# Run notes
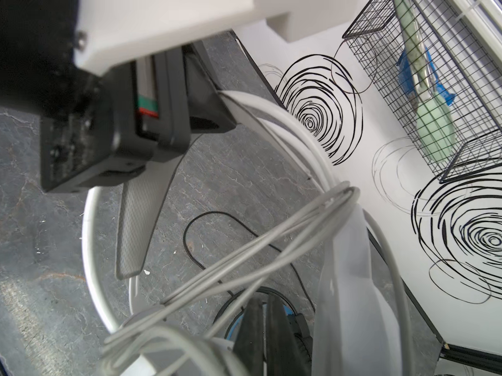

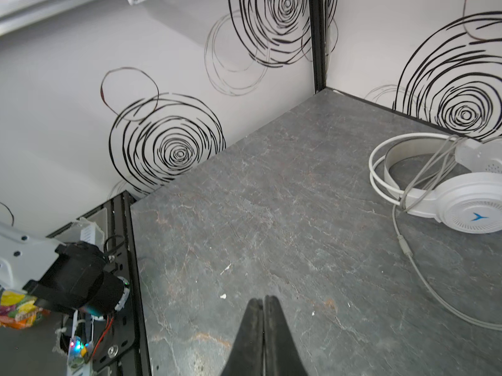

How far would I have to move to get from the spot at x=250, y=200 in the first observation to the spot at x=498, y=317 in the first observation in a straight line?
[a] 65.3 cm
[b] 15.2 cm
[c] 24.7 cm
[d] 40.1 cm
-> [a] 65.3 cm
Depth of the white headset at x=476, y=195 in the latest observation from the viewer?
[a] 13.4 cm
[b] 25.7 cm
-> [b] 25.7 cm
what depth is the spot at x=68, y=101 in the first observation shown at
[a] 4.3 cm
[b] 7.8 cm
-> [b] 7.8 cm
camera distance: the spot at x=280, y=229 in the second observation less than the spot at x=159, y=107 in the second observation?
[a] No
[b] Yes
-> [b] Yes
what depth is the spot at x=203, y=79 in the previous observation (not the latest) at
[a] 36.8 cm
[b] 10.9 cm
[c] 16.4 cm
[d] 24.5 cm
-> [b] 10.9 cm
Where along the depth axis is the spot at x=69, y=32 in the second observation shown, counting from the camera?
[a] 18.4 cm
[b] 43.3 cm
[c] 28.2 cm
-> [b] 43.3 cm
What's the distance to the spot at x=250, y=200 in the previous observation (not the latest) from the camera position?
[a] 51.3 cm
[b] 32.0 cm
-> [a] 51.3 cm
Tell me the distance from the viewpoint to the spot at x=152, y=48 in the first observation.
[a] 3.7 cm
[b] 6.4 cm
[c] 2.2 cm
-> [b] 6.4 cm
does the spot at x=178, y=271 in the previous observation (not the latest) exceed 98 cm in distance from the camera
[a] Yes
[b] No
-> [b] No
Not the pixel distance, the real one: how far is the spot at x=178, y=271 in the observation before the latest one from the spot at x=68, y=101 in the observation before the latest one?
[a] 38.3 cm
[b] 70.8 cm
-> [a] 38.3 cm
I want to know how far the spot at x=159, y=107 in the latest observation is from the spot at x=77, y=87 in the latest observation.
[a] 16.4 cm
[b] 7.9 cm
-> [a] 16.4 cm
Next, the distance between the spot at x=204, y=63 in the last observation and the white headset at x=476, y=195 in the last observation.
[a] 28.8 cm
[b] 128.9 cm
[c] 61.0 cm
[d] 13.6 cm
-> [c] 61.0 cm
